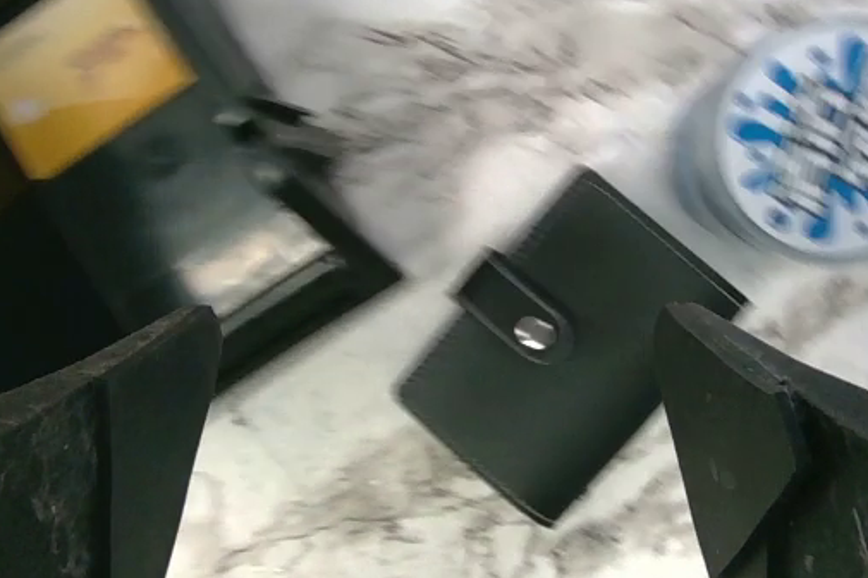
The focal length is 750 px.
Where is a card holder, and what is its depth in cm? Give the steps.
Position in the image: (528, 387)
Opposite edges: (462, 459), (658, 226)
Size in pixels = sqrt((658 - 462)^2 + (459 - 226)^2) = 304 px
Real size: about 10.3 cm
Depth = focal length * real size / size in pixels = 750 * 10.3 / 304 = 25.4 cm
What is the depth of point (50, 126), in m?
0.28
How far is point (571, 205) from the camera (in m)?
0.24
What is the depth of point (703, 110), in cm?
24.7
